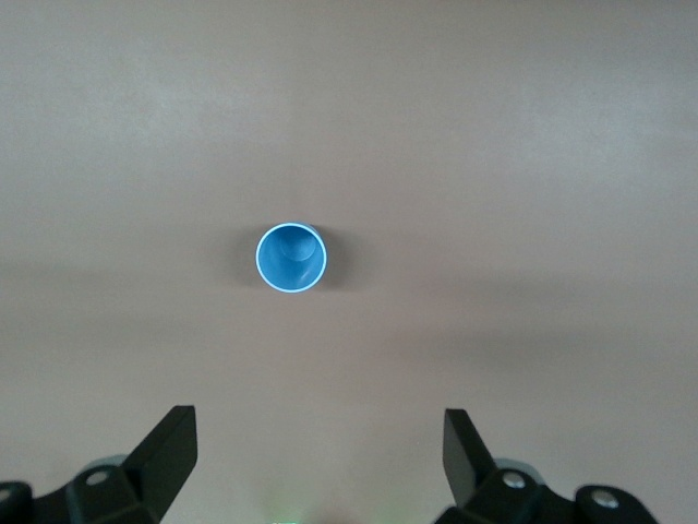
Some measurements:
The approach depth from the fingertips to the light-blue cup is about 418 millimetres.
Aiming the tool tip at the light-blue cup without moving forward requires 67 millimetres left and 25 millimetres up.
